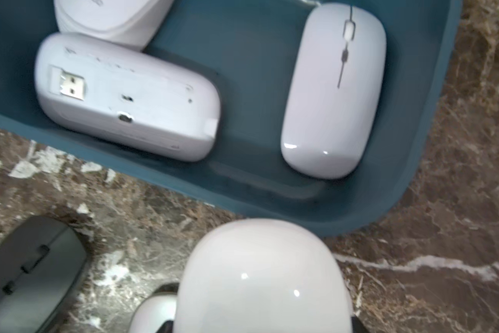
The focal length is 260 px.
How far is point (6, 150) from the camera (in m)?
0.19
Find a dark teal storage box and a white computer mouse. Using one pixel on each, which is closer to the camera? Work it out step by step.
Dark teal storage box: pixel (229, 33), depth ≈ 19.0 cm
White computer mouse: pixel (341, 57), depth ≈ 16.3 cm
Comparison: 16.3 < 19.0
Closer: white computer mouse
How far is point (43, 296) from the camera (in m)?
0.16
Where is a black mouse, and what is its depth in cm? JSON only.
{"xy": [7, 311], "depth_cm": 15.8}
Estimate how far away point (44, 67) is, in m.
0.15
